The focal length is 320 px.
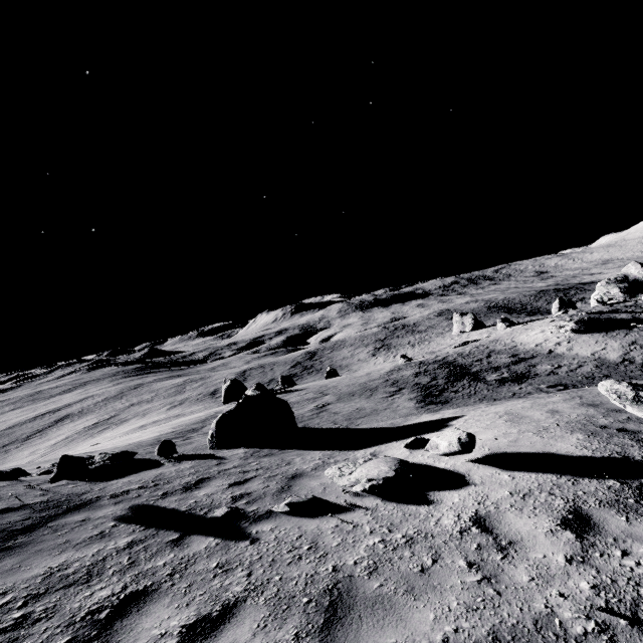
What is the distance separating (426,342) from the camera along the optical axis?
6950 cm

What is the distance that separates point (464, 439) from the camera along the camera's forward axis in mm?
5539

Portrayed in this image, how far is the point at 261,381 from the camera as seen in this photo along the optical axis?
6750cm

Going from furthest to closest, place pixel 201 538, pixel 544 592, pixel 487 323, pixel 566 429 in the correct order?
pixel 487 323 → pixel 566 429 → pixel 201 538 → pixel 544 592

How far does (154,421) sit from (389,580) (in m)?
51.4

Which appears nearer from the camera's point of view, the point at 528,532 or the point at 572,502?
the point at 528,532

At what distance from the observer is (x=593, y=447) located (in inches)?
227

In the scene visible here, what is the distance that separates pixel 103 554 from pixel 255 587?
8.10ft

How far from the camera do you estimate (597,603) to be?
2719mm

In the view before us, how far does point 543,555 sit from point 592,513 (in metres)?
1.10

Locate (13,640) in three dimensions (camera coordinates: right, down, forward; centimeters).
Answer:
(-279, 289, 291)

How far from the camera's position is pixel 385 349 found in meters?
74.6

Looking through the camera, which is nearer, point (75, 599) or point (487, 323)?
point (75, 599)

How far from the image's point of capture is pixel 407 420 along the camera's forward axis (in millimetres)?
12492

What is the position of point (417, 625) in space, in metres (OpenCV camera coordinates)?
(0.80, 2.54, 2.69)

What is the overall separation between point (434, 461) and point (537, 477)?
1988 mm

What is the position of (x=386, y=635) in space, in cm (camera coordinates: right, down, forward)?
(53, 255, 261)

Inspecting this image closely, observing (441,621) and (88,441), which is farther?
(88,441)

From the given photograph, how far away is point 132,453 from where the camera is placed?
33.9 feet

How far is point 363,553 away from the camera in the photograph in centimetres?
384

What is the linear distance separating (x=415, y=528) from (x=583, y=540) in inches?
71.9

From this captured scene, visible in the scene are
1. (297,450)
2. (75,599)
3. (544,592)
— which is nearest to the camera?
(544,592)

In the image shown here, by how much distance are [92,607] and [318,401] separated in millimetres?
16941
